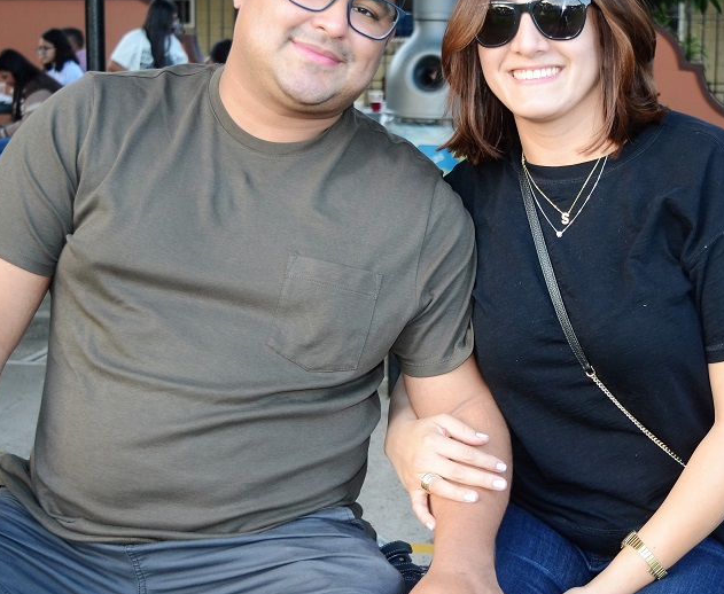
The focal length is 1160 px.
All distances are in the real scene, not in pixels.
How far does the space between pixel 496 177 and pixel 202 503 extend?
36.8 inches

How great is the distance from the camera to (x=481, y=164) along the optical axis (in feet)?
8.47

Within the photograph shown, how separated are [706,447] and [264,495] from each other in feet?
2.77

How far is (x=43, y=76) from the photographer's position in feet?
33.3

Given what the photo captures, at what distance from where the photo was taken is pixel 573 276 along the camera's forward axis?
2.29m

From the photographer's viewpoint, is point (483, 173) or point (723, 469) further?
point (483, 173)

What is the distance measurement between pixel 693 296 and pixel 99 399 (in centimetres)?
116

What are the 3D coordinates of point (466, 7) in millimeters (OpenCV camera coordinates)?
(220, -611, 2447)

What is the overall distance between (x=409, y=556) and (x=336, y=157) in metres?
0.87

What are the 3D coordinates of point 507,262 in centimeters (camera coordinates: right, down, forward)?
(30, -7, 238)

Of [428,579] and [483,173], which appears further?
[483,173]

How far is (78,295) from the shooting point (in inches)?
91.5

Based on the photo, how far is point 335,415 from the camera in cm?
236

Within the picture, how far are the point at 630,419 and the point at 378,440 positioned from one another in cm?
293

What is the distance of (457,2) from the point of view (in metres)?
2.49

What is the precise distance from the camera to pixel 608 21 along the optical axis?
2347 millimetres

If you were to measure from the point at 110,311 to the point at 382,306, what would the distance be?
541mm

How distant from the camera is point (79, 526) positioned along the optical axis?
7.48 feet

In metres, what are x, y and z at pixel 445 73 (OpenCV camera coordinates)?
(0.19, -0.51, 2.67)

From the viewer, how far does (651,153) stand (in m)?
2.29
